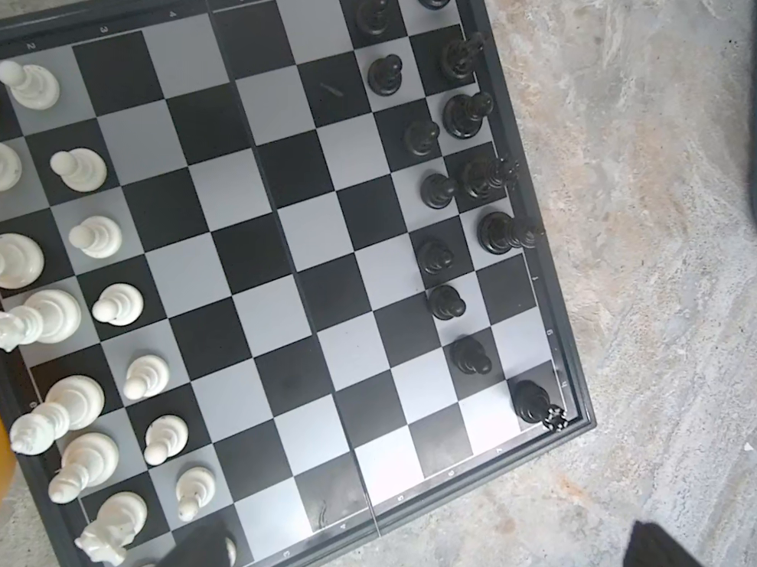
Question: With 12 o'clock as straight ahead, which is closer to the direction of the pawn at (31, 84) for a viewer at the camera looking where it looks: 3 o'clock or 9 o'clock?
Answer: 9 o'clock.

Question: If every pixel's y were replaced by height minus y, which side would the board at (261, 199) land on, right or left?
Answer: Left.

